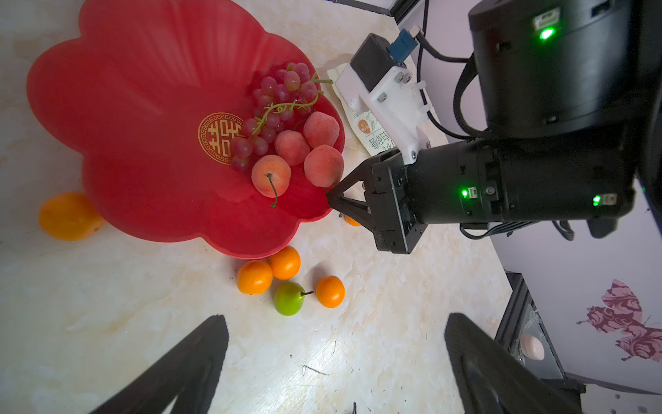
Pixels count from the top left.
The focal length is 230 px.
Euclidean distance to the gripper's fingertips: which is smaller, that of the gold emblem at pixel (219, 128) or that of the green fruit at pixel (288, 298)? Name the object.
green fruit
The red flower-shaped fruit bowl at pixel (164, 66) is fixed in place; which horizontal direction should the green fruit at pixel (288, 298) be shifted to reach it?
left
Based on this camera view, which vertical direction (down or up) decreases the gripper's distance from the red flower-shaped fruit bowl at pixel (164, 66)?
up
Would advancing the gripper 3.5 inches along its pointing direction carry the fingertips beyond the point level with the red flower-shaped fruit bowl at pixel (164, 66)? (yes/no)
No.
